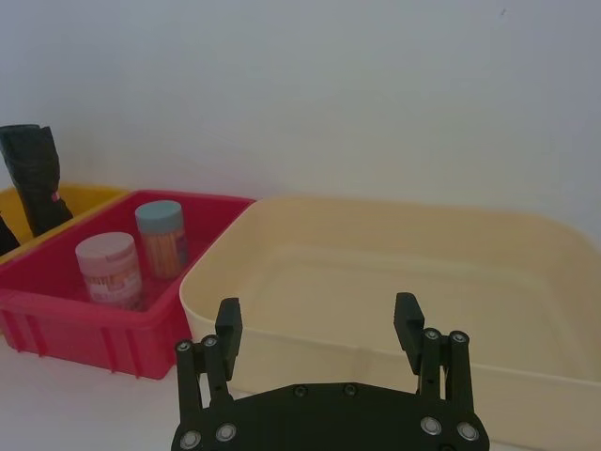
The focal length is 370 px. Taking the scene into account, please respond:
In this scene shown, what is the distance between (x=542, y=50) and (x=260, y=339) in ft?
1.072

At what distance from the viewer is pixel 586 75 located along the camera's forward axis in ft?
1.014

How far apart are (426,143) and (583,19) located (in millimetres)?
151

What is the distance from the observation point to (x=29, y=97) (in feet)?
1.619

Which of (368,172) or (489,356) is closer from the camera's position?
(489,356)

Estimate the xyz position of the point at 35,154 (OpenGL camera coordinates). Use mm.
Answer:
(-284, 77, -395)

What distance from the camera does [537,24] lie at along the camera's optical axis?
301 mm

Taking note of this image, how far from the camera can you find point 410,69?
347 millimetres

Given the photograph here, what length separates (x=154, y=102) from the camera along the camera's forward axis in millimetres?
448

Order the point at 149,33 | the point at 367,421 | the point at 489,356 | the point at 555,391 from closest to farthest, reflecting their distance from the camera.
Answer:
the point at 367,421
the point at 555,391
the point at 489,356
the point at 149,33

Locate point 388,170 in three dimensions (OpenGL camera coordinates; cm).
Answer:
(9.9, 6.1, -40.6)

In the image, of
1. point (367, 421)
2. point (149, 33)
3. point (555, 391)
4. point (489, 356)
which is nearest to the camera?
point (367, 421)

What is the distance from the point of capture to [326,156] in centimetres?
42.0

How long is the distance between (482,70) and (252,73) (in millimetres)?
226

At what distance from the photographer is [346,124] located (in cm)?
39.4

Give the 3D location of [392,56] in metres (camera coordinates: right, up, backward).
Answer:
(0.089, 0.159, -0.346)

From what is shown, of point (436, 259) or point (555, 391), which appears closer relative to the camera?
point (555, 391)

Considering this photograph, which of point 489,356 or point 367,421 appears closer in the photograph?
point 367,421

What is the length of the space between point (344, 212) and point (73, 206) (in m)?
0.376

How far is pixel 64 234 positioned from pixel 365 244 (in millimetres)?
320

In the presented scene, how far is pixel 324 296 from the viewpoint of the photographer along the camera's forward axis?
0.368m

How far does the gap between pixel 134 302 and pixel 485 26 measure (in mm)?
393

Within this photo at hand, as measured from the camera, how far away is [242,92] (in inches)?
16.14
